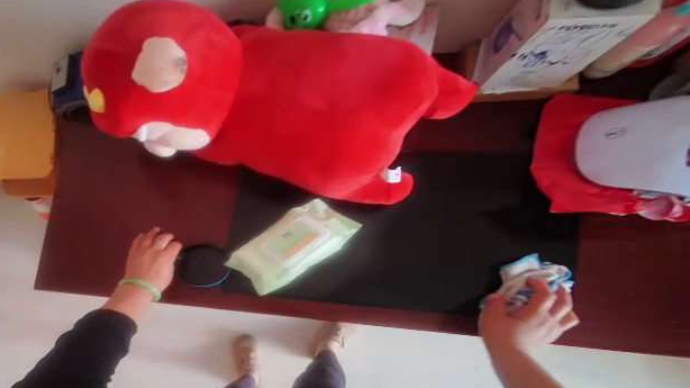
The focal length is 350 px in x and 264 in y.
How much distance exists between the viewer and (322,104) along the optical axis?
500mm

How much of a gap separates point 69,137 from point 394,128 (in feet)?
1.849

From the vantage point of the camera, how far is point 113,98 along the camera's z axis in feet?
1.371

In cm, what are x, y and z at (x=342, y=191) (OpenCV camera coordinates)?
(-0.3, -0.5, 58.0)

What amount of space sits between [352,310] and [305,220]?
23.2cm

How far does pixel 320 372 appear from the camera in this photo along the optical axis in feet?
2.440

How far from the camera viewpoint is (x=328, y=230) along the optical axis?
564mm

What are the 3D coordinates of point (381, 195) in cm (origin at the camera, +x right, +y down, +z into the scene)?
(5.1, 0.6, 61.2)

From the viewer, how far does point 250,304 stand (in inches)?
21.53

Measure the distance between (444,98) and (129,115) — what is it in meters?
0.409

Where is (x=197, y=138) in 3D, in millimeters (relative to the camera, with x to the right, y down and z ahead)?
(-192, -108, 495)

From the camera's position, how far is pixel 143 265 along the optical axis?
0.443 m

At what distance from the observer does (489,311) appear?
1.969 ft

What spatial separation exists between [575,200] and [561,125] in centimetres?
15.9

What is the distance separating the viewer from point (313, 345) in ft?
4.064

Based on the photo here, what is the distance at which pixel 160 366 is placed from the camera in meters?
0.936

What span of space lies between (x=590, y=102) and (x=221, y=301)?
27.51 inches

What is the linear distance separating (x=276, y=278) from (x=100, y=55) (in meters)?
0.435
